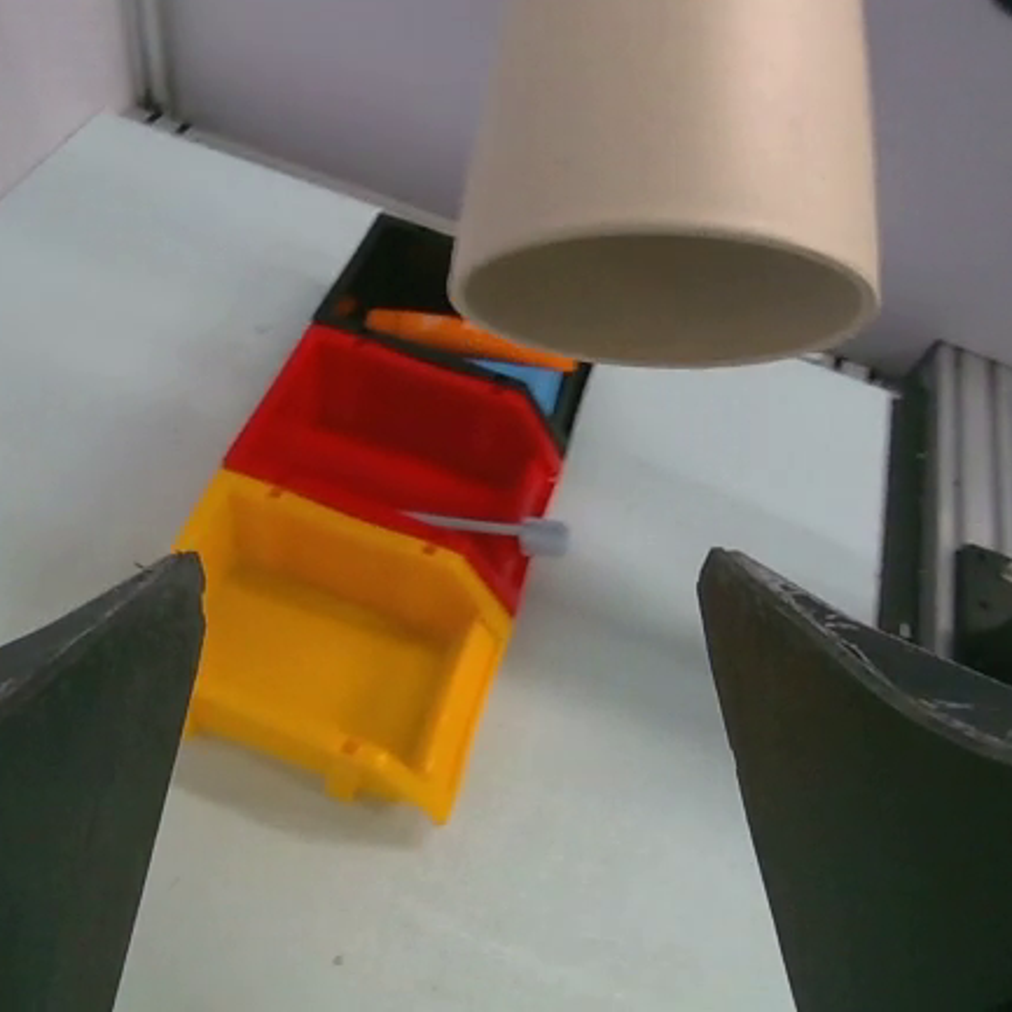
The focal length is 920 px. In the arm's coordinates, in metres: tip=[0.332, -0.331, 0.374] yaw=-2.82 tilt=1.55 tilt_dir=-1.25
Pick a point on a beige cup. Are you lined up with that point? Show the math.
Beige cup: at (671, 206)
Spot straight below the gripper: (346, 967)
Error right in the image ≈ 0.028 m
Error up in the image ≈ 0.037 m
Image right, in the arm's axes = (cos(yaw), sin(yaw)) = (cos(-2.82), sin(-2.82)) = (-0.949, -0.316)
Image up, in the arm's axes = (-sin(yaw), cos(yaw)) = (0.316, -0.949)
Move = error right × image right + error up × image up = 0.028 × (-0.949, -0.316) + 0.037 × (0.316, -0.949) = (-0.015, -0.044) m
New position = tip + move = (0.332, -0.331) + (-0.015, -0.044) = (0.317, -0.375) m
Distance to move = √((-0.015)² + (-0.044)²) = 0.046 m
Lined up (within 0.02 m)? 0.046 ≥ 0.02, so no
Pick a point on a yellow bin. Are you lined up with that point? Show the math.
Yellow bin: at (354, 643)
Spot straight below the gripper: (346, 967)
Error right in the image ≈ -0.007 m
Error up in the image ≈ 0.166 m
Image right, in the arm's axes = (cos(yaw), sin(yaw)) = (cos(-2.82), sin(-2.82)) = (-0.949, -0.316)
Image up, in the arm's axes = (-sin(yaw), cos(yaw)) = (0.316, -0.949)
Move = error right × image right + error up × image up = -0.007 × (-0.949, -0.316) + 0.166 × (0.316, -0.949) = (0.059, -0.155) m
New position = tip + move = (0.332, -0.331) + (0.059, -0.155) = (0.391, -0.486) m
Distance to move = √(0.059² + (-0.155)²) = 0.166 m
Lined up (within 0.02 m)? 0.166 ≥ 0.02, so no
